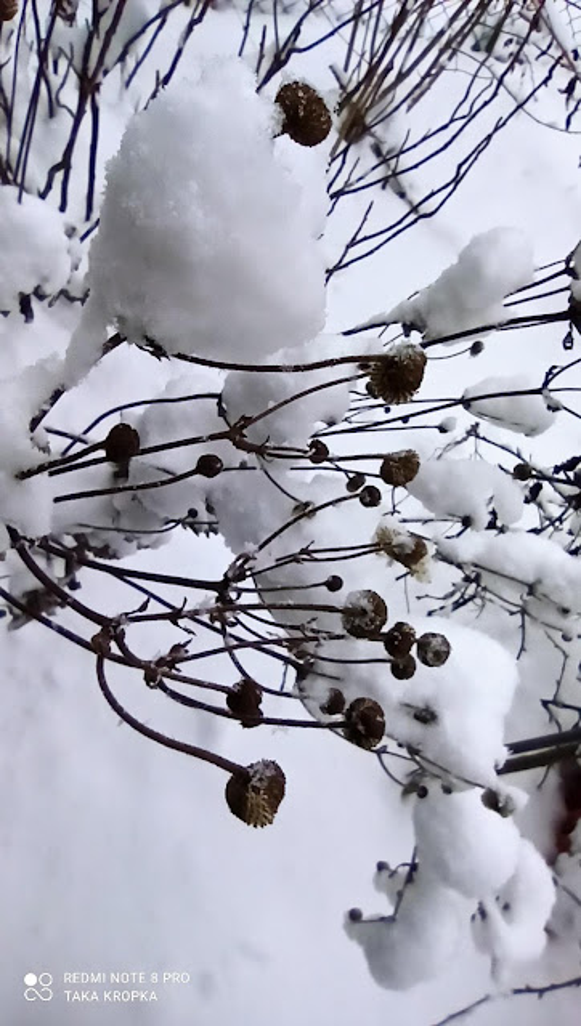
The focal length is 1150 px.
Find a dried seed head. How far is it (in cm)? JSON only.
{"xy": [304, 114], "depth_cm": 30.1}
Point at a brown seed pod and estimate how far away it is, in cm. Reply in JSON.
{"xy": [255, 792], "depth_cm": 34.2}
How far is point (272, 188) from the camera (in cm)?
30.9
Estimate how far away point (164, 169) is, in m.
0.312
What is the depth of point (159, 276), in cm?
32.4
